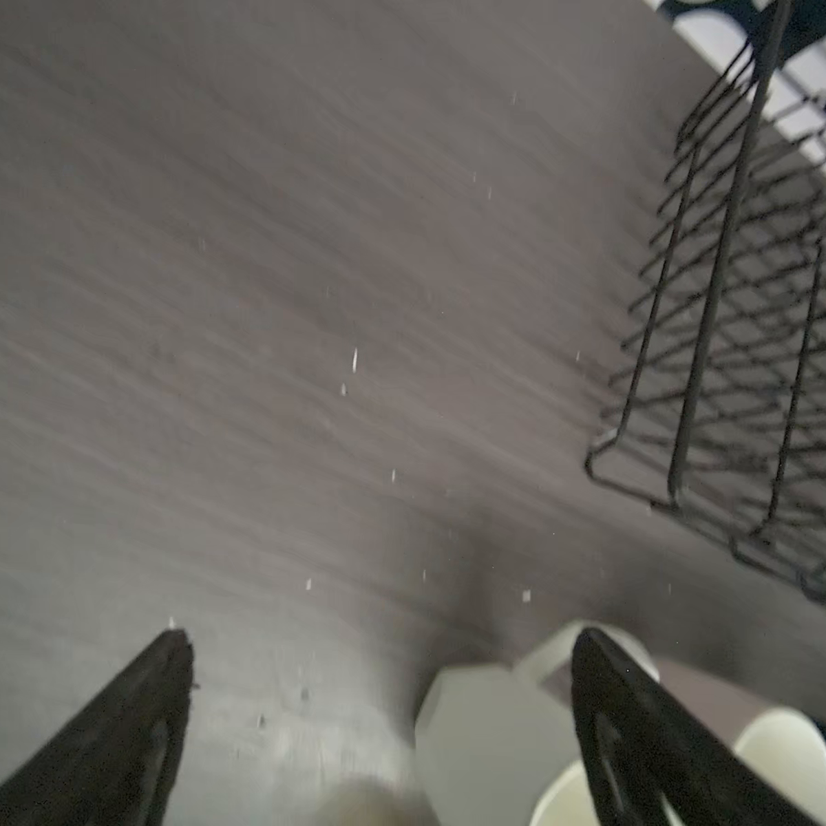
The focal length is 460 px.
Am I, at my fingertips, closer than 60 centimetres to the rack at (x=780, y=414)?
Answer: yes
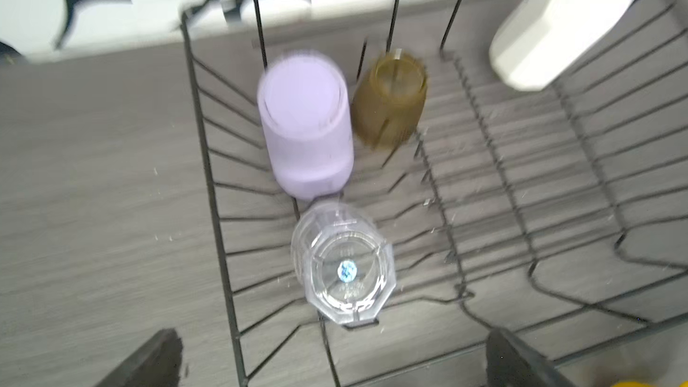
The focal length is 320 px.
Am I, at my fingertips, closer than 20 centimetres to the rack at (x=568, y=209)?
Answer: no
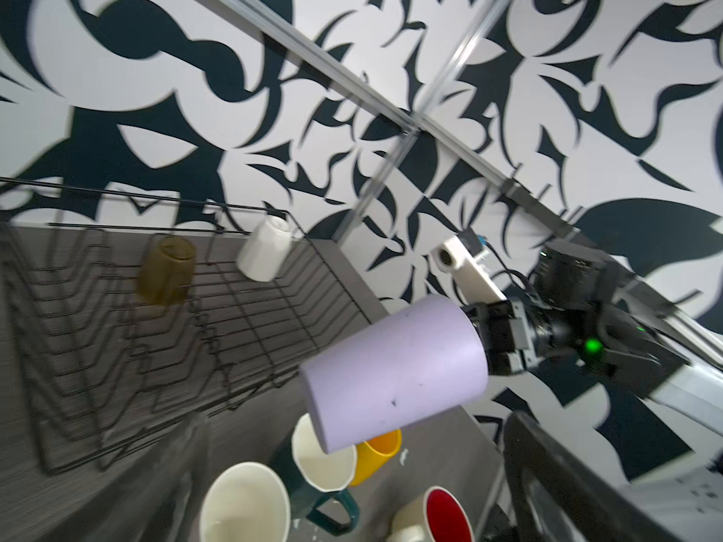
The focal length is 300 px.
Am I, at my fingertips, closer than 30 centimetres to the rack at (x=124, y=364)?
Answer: no
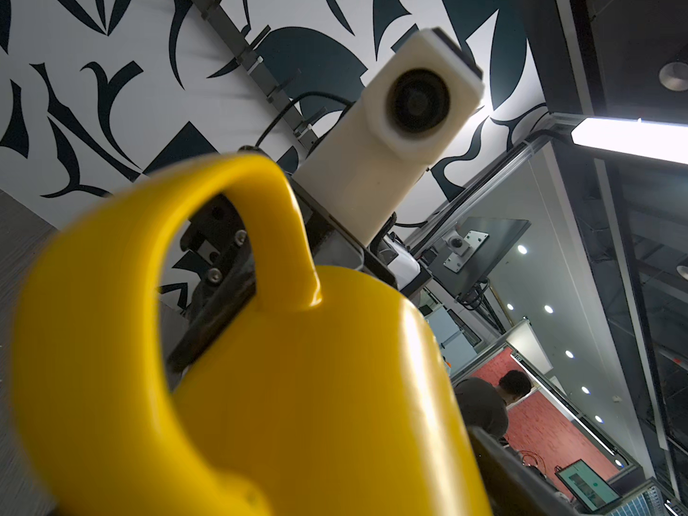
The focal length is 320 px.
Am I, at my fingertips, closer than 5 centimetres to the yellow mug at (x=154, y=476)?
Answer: no
